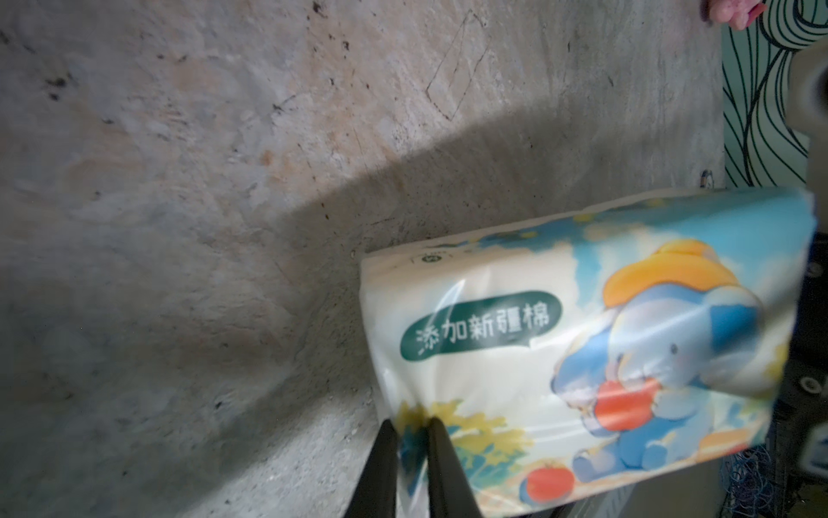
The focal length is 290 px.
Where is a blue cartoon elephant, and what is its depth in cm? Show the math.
Location: (671, 340)
Endpoints: (586, 481), (717, 257)
Size in pixels = √((717 - 586)² + (481 - 257)²) = 259 px
Real size ≈ 8.2 cm
Depth = focal length · real size / size in pixels = 290 · 8.2 / 259 = 9.2 cm
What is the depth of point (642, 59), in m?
0.26
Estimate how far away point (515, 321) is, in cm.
8.5
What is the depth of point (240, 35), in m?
0.10
